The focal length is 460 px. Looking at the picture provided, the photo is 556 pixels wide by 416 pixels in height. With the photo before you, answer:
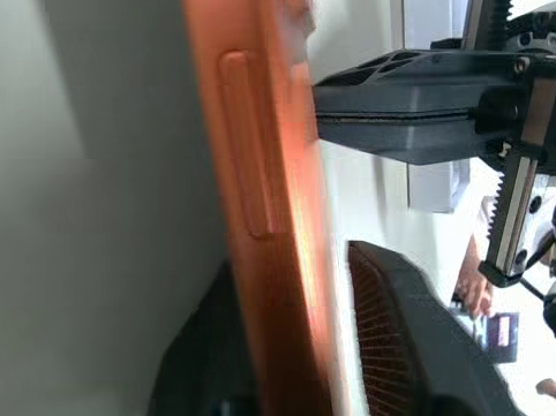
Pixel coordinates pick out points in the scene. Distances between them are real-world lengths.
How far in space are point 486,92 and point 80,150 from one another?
0.109 meters

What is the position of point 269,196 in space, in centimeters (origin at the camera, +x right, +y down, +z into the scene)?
(-0.1, -0.1, 5.5)

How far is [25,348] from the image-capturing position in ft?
0.207

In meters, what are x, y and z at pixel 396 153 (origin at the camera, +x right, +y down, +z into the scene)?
(0.033, -0.015, 0.129)

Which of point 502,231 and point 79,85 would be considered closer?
point 79,85

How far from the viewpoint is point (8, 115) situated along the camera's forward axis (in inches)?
2.40

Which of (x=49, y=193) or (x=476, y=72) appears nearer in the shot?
(x=49, y=193)

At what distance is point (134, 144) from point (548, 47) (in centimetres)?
14.3

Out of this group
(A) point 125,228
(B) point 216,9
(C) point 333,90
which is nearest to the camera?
(B) point 216,9

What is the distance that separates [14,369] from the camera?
6.2 centimetres

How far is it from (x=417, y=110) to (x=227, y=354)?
88mm

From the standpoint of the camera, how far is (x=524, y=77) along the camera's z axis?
0.428 ft

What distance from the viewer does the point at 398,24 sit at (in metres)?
0.251

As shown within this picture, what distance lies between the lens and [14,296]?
0.062 metres

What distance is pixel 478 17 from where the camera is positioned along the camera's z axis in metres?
0.150

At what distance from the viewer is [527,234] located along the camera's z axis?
15.2 cm

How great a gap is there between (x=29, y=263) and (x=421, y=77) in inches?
4.06

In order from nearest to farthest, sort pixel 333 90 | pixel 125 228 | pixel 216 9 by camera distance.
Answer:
pixel 216 9 < pixel 125 228 < pixel 333 90

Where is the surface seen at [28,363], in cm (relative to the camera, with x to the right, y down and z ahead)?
(-3.6, 2.2, 6.3)

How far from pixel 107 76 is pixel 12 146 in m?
0.019

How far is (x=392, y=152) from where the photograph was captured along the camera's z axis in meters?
0.129

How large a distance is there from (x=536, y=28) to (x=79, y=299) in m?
0.161

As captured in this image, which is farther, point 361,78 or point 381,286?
point 361,78
